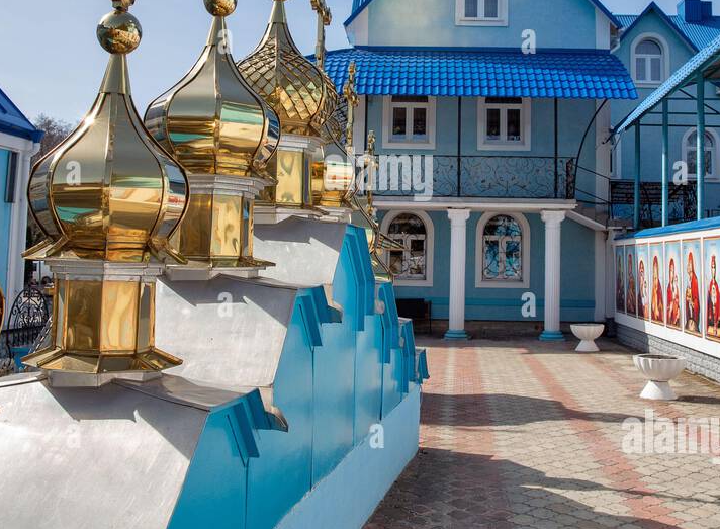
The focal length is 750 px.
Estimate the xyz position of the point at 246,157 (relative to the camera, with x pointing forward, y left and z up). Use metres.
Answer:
(3.77, 0.57, 0.54)

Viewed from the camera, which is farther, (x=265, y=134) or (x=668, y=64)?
(x=668, y=64)

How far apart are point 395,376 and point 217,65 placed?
399cm

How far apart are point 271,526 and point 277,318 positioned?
2.93ft

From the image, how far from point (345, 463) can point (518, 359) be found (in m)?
11.4

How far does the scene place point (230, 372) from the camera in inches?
125

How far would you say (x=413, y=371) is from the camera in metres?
8.00

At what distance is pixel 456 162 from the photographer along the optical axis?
63.4ft

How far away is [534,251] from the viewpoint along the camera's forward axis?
20.3 metres

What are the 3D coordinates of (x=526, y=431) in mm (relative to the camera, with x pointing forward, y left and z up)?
(9147, -2010, -1999)

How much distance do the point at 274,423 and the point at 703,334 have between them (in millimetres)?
11574

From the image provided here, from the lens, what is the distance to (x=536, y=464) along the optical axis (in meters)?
7.61

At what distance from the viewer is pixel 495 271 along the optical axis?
67.2 feet

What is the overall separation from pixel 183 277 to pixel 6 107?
8673 mm

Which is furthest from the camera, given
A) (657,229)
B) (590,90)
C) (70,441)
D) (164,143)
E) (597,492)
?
(590,90)

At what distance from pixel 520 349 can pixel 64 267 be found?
15.7 m

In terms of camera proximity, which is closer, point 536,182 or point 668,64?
point 536,182

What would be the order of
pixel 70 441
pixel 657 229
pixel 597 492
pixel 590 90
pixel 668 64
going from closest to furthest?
pixel 70 441 → pixel 597 492 → pixel 657 229 → pixel 590 90 → pixel 668 64

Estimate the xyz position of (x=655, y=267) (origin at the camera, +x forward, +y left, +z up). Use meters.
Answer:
(15.57, -6.17, -0.05)

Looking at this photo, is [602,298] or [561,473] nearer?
[561,473]

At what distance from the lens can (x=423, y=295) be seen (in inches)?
803

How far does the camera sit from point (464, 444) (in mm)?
8479

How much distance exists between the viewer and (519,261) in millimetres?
20412
